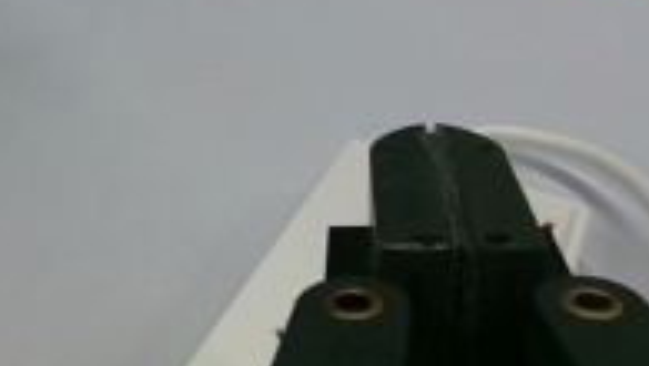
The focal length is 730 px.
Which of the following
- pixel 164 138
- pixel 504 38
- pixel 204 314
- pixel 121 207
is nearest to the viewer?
pixel 204 314

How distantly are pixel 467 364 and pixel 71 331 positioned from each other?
0.180m

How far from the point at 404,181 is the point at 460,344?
2.2cm

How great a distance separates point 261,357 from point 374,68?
0.557ft

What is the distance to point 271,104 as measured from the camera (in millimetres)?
309

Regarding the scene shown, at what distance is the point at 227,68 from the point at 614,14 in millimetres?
193

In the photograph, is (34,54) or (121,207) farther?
(34,54)

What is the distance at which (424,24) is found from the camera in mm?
352

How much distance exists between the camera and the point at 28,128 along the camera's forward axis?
0.305 metres

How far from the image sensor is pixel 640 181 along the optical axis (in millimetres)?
233

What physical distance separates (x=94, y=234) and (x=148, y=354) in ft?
0.187

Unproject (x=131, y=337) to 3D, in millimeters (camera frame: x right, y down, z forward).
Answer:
(-58, 47, 227)

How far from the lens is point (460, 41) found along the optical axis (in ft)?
1.113

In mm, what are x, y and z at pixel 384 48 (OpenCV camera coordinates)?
(29, -64, 337)

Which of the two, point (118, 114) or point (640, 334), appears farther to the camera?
point (118, 114)

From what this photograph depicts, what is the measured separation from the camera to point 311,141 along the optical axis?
29.1 cm

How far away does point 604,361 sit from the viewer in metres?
0.062

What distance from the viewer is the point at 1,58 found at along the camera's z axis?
0.345 metres

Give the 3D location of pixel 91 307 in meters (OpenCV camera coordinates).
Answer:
(-0.073, 0.039, 0.236)

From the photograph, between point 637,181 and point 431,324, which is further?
point 637,181

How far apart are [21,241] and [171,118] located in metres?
0.079

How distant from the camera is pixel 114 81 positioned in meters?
0.326

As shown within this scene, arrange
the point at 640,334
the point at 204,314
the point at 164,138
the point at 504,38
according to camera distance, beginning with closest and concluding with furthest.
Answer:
the point at 640,334 → the point at 204,314 → the point at 164,138 → the point at 504,38
